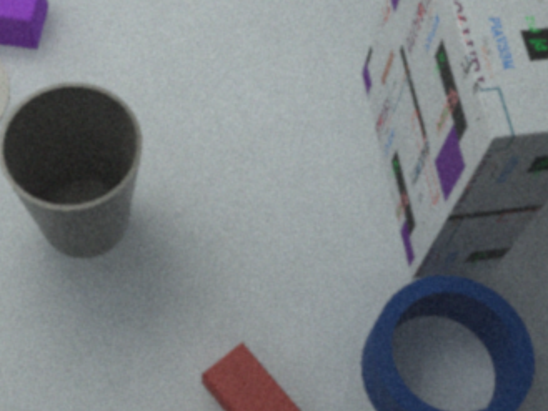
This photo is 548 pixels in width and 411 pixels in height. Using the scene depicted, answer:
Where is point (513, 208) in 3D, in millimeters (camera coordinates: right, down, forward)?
(142, 2, 629)

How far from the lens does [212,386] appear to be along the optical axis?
65.4cm

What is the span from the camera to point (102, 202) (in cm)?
60.3

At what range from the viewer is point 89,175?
2.364ft

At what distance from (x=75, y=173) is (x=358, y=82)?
225mm

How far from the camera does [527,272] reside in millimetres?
729

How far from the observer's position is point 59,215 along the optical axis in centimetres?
61.0

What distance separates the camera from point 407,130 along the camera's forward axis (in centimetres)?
68.4

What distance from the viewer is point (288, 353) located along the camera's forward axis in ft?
2.266

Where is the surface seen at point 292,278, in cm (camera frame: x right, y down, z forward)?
(1.2, 5.0, 71.2)

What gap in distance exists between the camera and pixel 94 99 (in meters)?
0.642

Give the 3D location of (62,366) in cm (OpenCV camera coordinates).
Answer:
(-13.8, 10.6, 67.3)

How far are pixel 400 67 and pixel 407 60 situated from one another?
0.017 metres

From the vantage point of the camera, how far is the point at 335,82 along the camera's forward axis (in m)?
0.780
